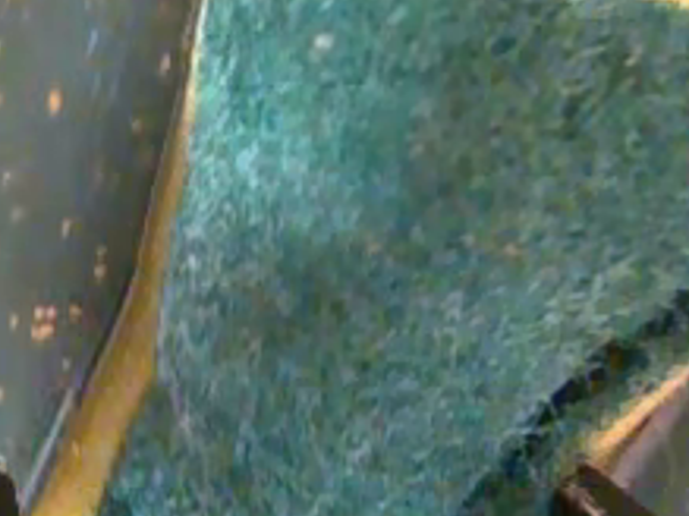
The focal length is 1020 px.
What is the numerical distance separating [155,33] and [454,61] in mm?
32

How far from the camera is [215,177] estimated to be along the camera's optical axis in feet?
0.30

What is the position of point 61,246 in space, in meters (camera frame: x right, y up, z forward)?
(-0.030, 0.001, 0.108)

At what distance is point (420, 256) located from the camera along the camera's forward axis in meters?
0.09

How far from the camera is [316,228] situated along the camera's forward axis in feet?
0.30

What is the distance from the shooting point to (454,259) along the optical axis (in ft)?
0.29

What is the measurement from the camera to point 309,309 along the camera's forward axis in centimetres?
9.3

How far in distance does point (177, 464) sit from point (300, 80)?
0.128ft

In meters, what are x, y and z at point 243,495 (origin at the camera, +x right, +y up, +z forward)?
(-0.010, -0.022, 0.099)

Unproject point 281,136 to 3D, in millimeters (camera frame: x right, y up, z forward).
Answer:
(-6, 11, 89)

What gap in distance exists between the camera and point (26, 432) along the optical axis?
116 mm

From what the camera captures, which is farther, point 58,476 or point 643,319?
point 58,476

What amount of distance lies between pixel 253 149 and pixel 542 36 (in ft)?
0.09

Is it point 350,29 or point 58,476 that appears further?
point 58,476

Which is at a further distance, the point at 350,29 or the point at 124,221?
the point at 124,221

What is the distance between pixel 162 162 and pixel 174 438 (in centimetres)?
2.7

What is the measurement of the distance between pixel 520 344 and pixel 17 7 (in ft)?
0.19

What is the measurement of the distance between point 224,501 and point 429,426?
0.070ft

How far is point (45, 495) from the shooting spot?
0.11 meters

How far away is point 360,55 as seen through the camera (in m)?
0.09

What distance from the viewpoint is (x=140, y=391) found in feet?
0.33
